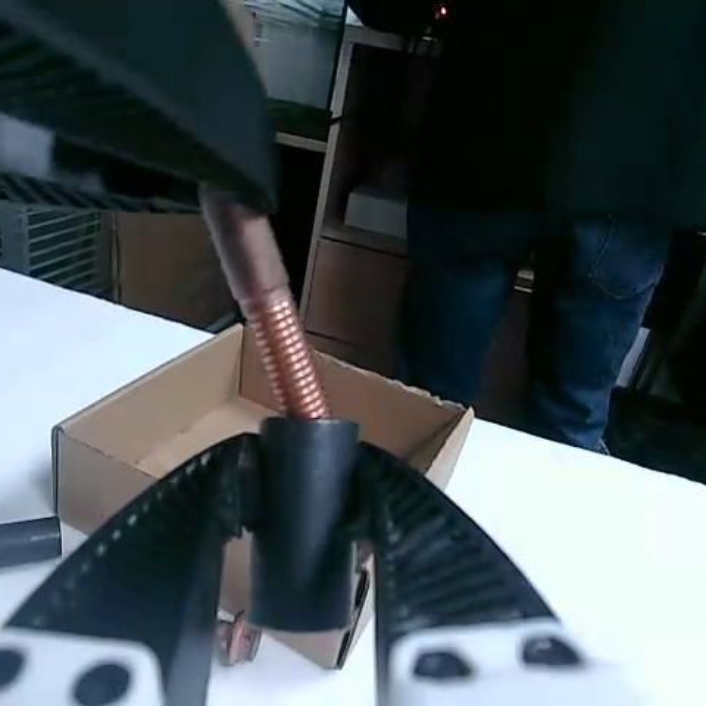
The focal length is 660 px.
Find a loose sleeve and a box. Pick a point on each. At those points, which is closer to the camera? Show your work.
Loose sleeve: pixel (18, 540), depth ≈ 27.8 cm
Box: pixel (125, 441), depth ≈ 33.3 cm
Comparison: 27.8 < 33.3
Closer: loose sleeve
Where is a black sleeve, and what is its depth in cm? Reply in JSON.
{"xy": [303, 516], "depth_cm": 12.4}
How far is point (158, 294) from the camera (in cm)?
120.8
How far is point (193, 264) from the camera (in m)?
1.289
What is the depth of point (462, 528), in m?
0.103
